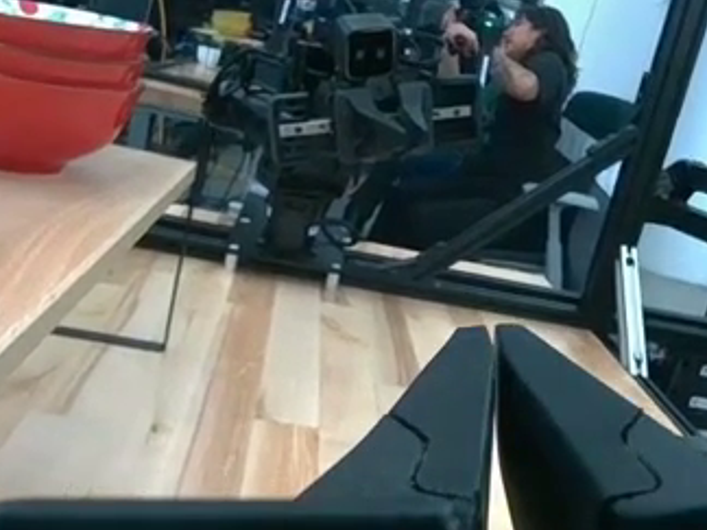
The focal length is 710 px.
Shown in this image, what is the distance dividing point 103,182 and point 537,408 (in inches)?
14.79

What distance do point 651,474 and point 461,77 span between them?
0.596 metres

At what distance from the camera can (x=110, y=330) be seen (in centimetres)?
57.3

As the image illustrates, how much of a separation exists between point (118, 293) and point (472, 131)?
34.4cm

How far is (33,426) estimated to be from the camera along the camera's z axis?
439 millimetres

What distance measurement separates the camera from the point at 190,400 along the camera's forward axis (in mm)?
499

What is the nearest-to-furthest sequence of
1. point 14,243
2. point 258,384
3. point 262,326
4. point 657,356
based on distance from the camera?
point 14,243 → point 258,384 → point 262,326 → point 657,356

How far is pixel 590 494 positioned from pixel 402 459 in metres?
0.017

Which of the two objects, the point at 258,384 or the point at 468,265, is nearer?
the point at 258,384

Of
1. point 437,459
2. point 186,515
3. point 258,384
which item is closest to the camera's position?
point 186,515

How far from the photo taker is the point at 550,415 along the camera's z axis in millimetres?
74

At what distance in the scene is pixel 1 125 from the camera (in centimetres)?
35.7

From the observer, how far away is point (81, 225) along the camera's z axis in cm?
33.4

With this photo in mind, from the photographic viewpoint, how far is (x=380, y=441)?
0.227 feet

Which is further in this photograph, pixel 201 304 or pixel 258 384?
pixel 201 304

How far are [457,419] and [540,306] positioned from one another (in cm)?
76.6

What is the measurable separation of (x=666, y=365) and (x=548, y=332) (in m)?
0.175

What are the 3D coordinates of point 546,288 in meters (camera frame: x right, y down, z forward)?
(0.243, 0.030, 0.870)

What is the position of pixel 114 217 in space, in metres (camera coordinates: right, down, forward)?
(-0.115, -0.024, 0.359)

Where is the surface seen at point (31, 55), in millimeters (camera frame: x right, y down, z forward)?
(-147, -97, 337)

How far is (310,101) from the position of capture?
59.0 centimetres

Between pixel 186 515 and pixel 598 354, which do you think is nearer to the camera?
pixel 186 515

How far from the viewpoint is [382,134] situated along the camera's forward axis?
1.841 ft
